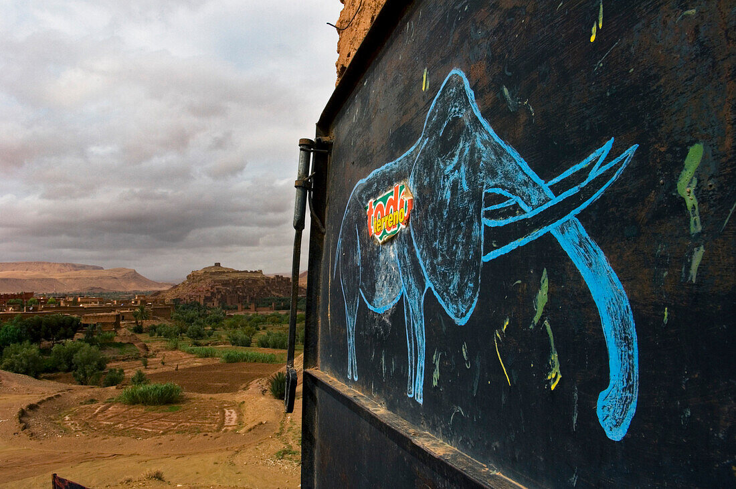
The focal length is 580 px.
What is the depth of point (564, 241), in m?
0.640
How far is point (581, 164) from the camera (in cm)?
62.4
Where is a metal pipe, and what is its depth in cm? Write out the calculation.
Position in the image: (296, 256)
Edges: (288, 410), (306, 139)
Apparent span = sqrt((306 - 288)^2 + (410 - 139)^2) = 272 px
Actual span ≈ 72.0 cm
Distance = focal length * actual span / apparent span = 580 * 72.0 / 272 = 153.5 cm
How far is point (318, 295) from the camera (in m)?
1.622
